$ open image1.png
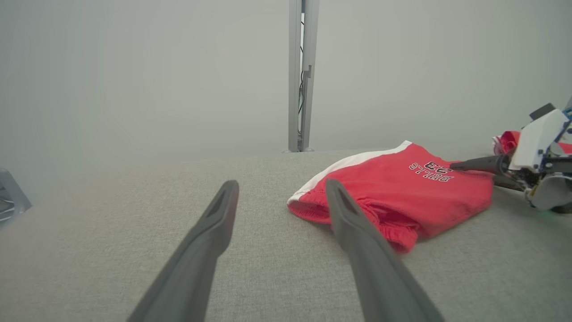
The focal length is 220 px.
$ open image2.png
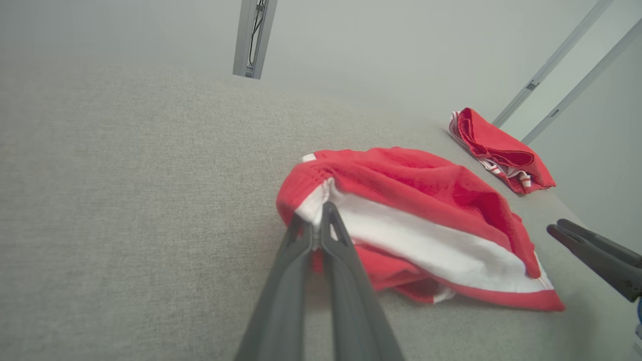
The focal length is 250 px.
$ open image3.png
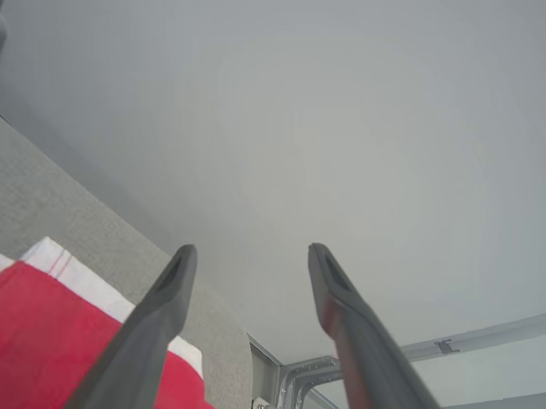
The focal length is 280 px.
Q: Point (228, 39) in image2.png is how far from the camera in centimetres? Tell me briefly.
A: 55.2 cm.
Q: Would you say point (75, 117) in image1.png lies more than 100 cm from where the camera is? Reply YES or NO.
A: NO
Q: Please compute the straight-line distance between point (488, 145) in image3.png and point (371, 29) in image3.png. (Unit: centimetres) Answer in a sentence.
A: My estimate is 21.7 cm.
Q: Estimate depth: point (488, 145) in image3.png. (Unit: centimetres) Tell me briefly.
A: Maybe 39.4 cm.
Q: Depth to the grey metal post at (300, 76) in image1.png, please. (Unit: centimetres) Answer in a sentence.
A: I'd say 64.5 cm.
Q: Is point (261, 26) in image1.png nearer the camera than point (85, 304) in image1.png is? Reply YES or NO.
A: NO
